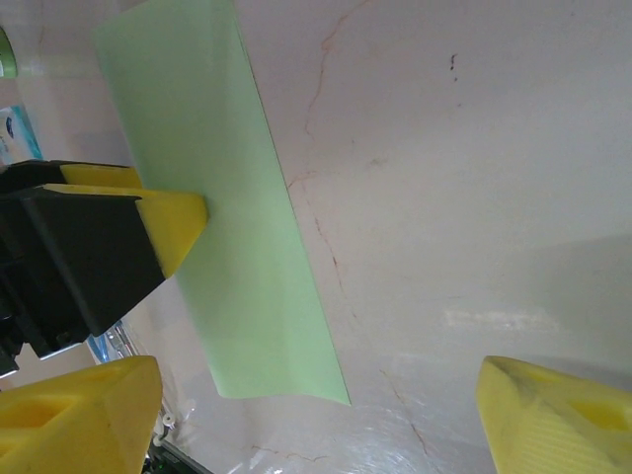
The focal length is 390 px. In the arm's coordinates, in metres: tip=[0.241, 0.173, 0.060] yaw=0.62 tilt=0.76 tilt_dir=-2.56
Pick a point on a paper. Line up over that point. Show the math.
Paper: at (172, 54)
Spot straight below the gripper: (423, 293)
Offset right in the image ≈ -0.140 m
Offset up in the image ≈ 0.071 m
Image right, in the arm's axes = (cos(yaw), sin(yaw)) = (cos(0.62), sin(0.62)) = (0.814, 0.581)
Image up, in the arm's axes = (-sin(yaw), cos(yaw)) = (-0.581, 0.814)
Move = offset right × image right + offset up × image up = -0.140 × (0.814, 0.581) + 0.071 × (-0.581, 0.814) = (-0.155, -0.024) m
Target = tip + move = (0.241, 0.173) + (-0.155, -0.024) = (0.086, 0.149) m
Distance to move = √((-0.155)² + (-0.024)²) = 0.157 m
Already lined up (within 0.02 m)? 0.157 ≥ 0.02, so no
